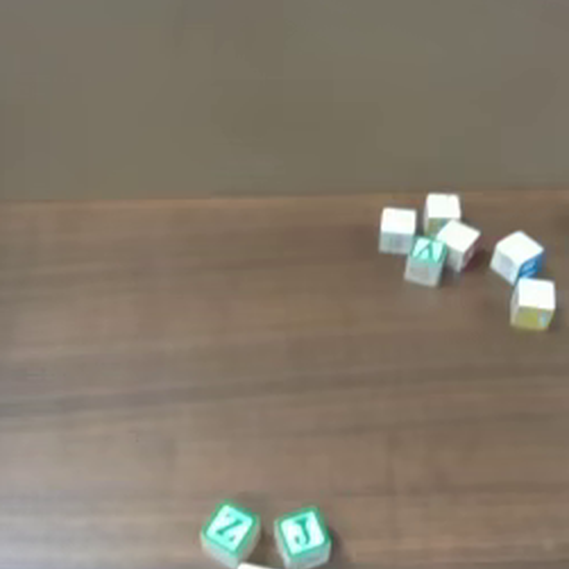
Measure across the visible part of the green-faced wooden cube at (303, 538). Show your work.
True size ≈ 3.8 cm
Endpoints: (295, 513), (313, 567)
Size in the image = √((313 - 295)² + (567 - 513)²) = 57 px
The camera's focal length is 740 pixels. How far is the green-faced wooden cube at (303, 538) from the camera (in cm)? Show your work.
Depth = focal length · true size / size in the image = 740 · 3.8 / 57 = 49.3 cm
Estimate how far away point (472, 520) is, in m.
0.52
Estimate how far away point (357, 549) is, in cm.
50.9
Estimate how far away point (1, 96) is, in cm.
66.3
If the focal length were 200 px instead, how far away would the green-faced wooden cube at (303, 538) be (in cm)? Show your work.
Depth = focal length · true size / size in the image = 200 · 3.8 / 57 = 13.3 cm
